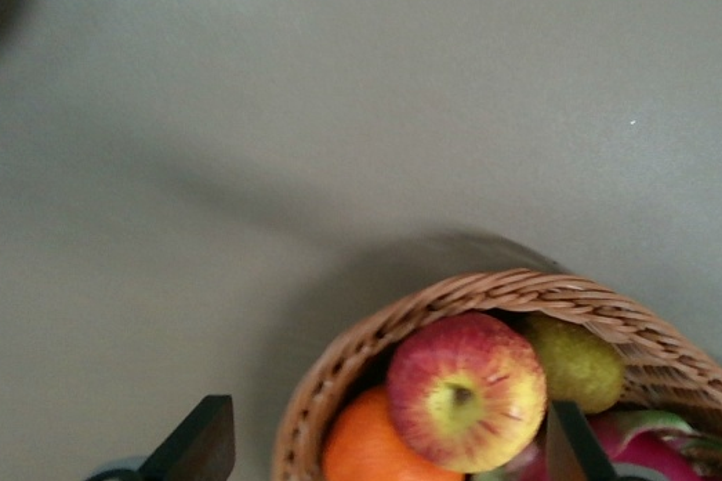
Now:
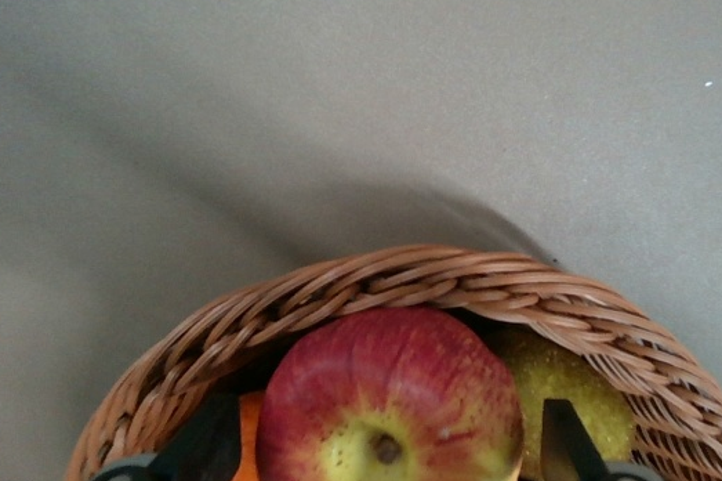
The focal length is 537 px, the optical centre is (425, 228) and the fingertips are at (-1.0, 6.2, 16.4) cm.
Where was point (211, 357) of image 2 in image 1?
[349, 367]
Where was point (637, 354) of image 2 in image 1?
[611, 316]
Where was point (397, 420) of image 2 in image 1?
[465, 377]
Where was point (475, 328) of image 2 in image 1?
[504, 318]
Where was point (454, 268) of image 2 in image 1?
[482, 286]
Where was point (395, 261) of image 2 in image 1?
[447, 289]
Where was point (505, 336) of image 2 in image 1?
[527, 320]
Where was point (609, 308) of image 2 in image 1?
[587, 291]
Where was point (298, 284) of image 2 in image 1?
[392, 314]
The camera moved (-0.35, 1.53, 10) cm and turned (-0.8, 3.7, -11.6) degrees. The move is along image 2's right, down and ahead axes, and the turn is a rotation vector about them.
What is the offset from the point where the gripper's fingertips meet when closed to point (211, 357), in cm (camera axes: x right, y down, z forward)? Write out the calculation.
Same point in image 1: (349, 367)
Lens distortion: small
Without the rotation = (349, 367) rotated by (0.8, -3.7, 11.6) degrees = (288, 339)
Disparity in x = 288 - 211 = 77 px
Pixels from centre = 288 - 425 = -137 px
Depth = (focal length * move right - pixels from centre * move ahead) / disparity = (537 * (-0.35) - (-137) * 10) / 77 = (-187.95 - (-1370)) / 77 = 1182.05 / 77 = 15.4 cm
Right of the camera = (x - centre x) * depth / focal length = (211 - 425) * 15.4 / 537 = -6.1 cm
Down from the camera = (y - centre y) * depth / focal length = (357 - 228) * 15.4 / 537 = 3.7 cm
Offset = (right, down, depth) - fingertips = (-6.1, 3.7, 15.4) - (-1.0, 6.2, 16.4) = (-5.1, -2.5, -1.0) cm
Between the fingers? no
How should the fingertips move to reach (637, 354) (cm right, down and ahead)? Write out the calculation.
Same point in image 1: (611, 316)
Lens distortion: small
Without the rotation = (611, 316) rotated by (0.8, -3.7, 11.6) degrees = (553, 338)
Disparity in x = 553 - 637 = -84 px
Pixels from centre = 553 - 425 = 128 px
Depth = (focal length * move right - pixels from centre * move ahead) / disparity = (537 * (-0.35) - 128 * 10) / (-84) = (-187.95 - 1280) / (-84) = -1467.95 / (-84) = 17.5 cm
Right of the camera = (x - centre x) * depth / focal length = (637 - 425) * 17.5 / 537 = 6.9 cm
Down from the camera = (y - centre y) * depth / focal length = (354 - 228) * 17.5 / 537 = 4.1 cm
Offset = (right, down, depth) - fingertips = (6.9, 4.1, 17.5) - (-1.0, 6.2, 16.4) = (7.9, -2.1, 1.1) cm
Between the fingers? no
